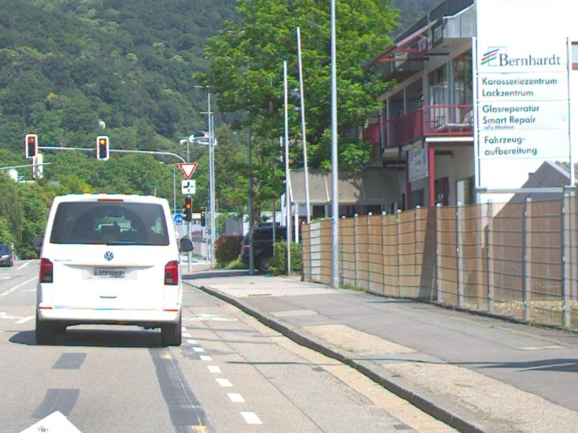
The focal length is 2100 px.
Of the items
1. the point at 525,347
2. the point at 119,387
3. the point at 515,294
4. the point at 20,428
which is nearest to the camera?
the point at 20,428

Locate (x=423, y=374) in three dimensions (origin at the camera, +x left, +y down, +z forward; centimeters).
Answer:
(-139, 164, 2189)

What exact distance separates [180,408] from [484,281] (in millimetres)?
14901

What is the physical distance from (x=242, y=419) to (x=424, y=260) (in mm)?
21855

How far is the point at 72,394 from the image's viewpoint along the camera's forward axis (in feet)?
66.6

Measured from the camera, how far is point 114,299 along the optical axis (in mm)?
26070

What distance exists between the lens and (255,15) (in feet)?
239

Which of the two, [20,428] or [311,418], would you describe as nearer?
[20,428]

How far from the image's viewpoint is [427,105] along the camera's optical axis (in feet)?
263

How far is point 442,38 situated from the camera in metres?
69.8

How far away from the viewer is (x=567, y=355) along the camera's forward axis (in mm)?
23588

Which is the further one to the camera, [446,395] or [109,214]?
[109,214]

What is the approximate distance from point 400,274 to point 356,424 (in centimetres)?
2591

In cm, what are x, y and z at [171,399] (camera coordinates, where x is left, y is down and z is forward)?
(113, 174, 2010)

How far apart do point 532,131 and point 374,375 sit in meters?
13.6

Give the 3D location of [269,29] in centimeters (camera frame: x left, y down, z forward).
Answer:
(68, -654, 7370)

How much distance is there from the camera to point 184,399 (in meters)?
20.1

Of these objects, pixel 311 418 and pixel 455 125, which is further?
pixel 455 125

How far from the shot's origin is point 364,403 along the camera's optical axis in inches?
783

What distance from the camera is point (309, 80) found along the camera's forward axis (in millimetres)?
72175

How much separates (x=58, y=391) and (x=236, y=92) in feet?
176

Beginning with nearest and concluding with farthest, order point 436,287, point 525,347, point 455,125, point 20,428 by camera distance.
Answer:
point 20,428, point 525,347, point 436,287, point 455,125

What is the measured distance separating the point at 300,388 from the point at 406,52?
52604 mm
